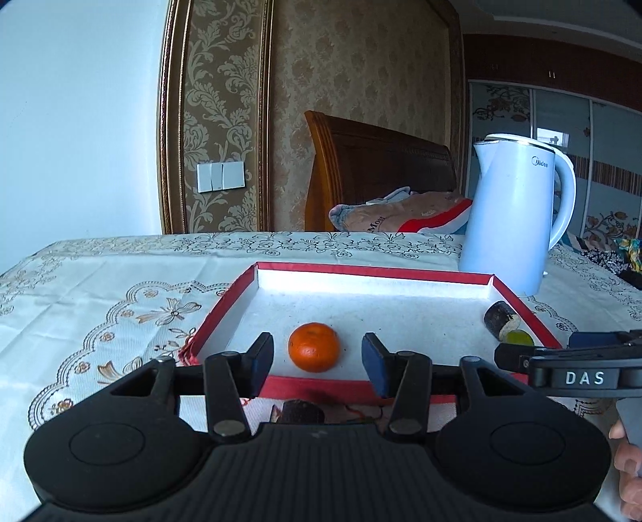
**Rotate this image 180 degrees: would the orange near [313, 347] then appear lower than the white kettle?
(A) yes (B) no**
(B)

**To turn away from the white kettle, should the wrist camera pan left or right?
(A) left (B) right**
(A)

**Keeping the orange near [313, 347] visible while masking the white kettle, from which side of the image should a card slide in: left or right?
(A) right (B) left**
(A)

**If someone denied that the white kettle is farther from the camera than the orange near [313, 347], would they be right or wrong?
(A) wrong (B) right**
(A)

